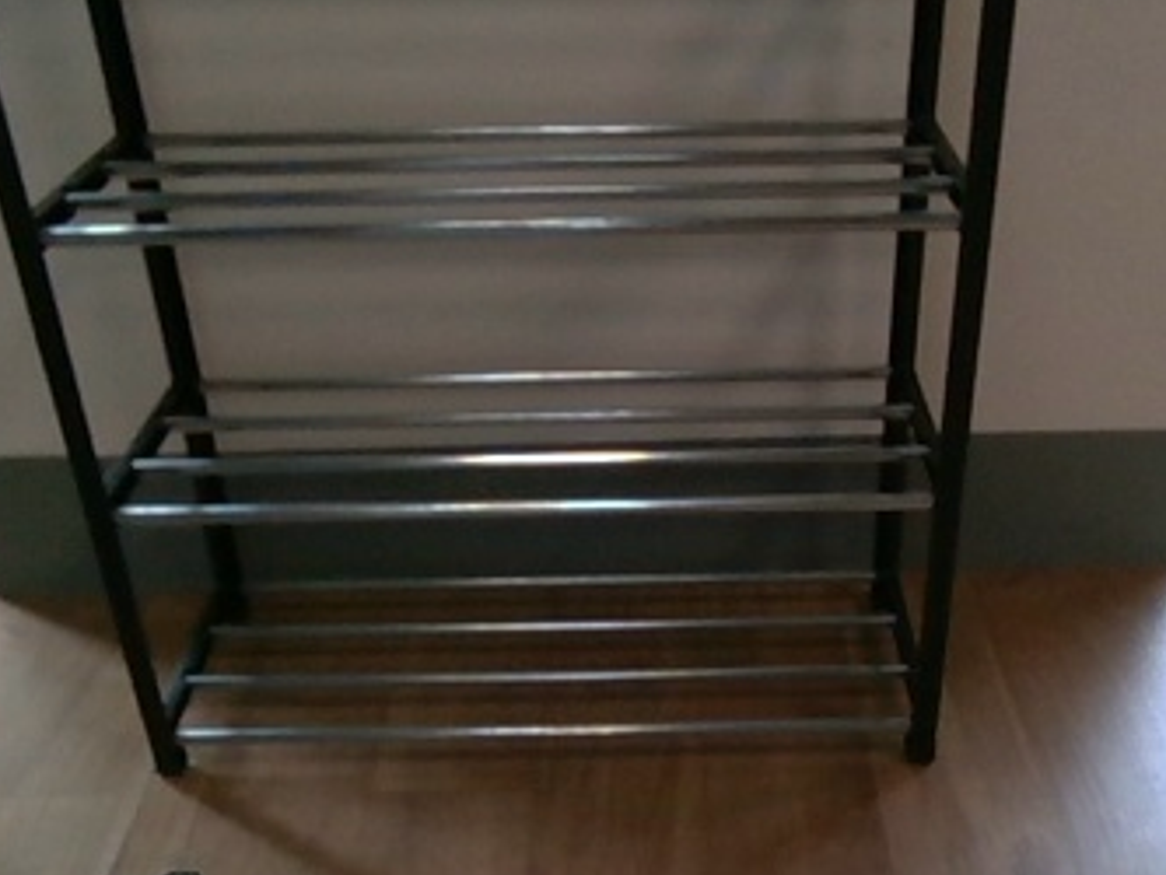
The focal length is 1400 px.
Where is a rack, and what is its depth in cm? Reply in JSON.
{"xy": [558, 649], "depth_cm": 99.9}
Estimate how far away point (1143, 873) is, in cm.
81.2
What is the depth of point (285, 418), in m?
1.005
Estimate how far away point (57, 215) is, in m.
0.704
